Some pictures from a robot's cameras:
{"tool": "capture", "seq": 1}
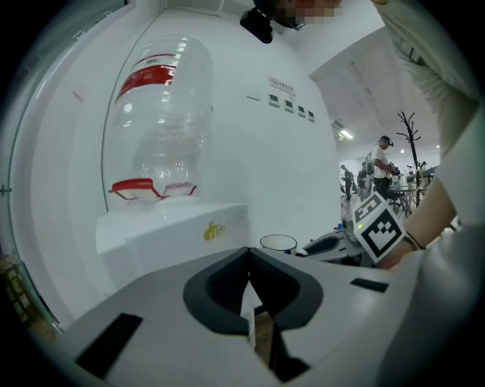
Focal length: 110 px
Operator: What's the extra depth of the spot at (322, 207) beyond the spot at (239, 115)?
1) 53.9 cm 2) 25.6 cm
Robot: 2)
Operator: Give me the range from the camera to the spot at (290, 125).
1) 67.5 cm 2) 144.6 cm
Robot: 1)
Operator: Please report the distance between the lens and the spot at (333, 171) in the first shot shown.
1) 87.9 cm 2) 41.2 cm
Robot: 1)
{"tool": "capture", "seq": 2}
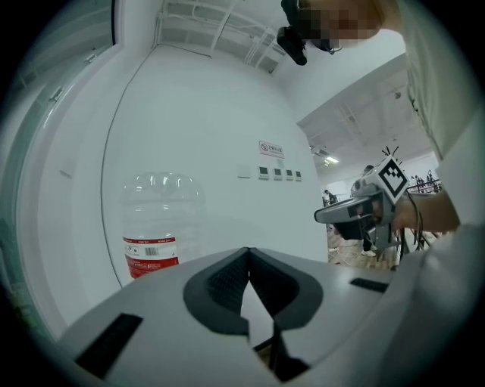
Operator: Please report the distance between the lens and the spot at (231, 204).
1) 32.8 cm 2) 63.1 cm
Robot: 2)
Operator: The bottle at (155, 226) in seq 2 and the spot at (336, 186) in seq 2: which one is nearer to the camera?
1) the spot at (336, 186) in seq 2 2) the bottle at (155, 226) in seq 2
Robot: 2)
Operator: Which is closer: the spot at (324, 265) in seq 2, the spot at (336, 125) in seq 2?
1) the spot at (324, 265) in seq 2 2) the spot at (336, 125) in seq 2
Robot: 1)
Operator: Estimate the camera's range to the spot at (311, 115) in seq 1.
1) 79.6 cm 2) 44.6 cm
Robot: 1)
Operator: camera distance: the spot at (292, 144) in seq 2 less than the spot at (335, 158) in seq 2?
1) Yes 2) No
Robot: 1)
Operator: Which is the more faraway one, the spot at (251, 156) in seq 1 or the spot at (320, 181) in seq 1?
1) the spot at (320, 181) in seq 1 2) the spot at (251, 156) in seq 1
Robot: 1)
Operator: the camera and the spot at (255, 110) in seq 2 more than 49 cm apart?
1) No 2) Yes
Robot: 2)
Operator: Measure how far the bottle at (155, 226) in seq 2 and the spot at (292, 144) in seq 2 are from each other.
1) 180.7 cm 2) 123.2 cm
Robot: 2)
